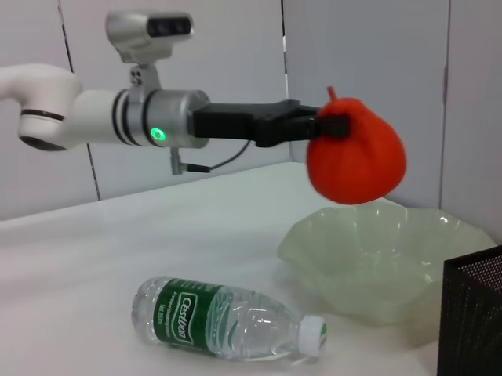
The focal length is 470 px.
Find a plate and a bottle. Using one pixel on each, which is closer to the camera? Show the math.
Plate: pixel (376, 266), depth ≈ 56.2 cm
Bottle: pixel (227, 329), depth ≈ 40.5 cm
Comparison: 40.5 < 56.2
Answer: bottle
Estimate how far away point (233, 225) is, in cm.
71.5
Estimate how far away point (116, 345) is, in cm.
46.0
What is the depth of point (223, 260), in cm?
61.2
